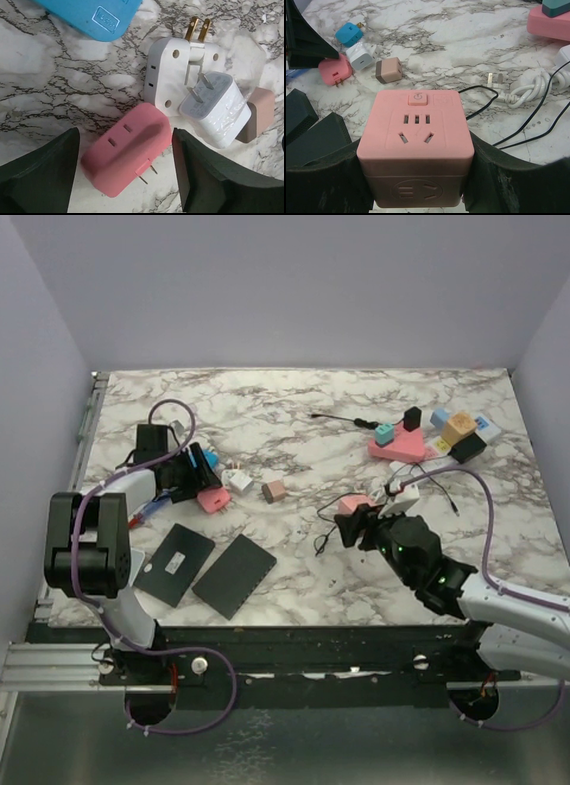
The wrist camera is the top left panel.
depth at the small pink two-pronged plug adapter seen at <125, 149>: 15 cm
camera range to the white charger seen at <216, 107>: 16 cm
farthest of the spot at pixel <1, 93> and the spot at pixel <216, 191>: The spot at pixel <1, 93>
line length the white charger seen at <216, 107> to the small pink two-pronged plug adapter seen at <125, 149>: 7 cm
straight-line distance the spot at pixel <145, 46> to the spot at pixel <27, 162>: 11 cm
